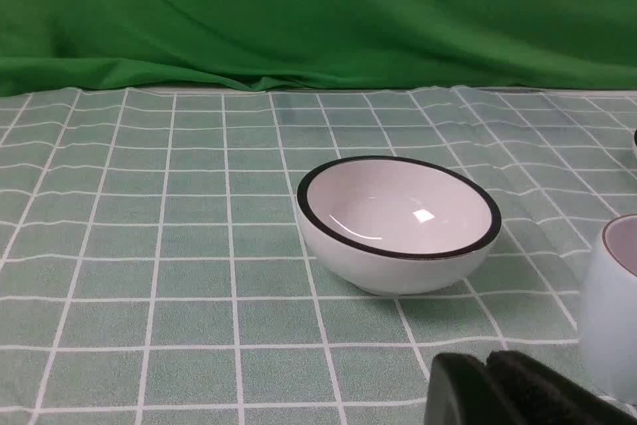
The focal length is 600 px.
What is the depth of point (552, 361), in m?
0.311
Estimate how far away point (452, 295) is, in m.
0.355
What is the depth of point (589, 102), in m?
0.612
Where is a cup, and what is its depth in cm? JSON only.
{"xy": [624, 312], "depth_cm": 26.2}
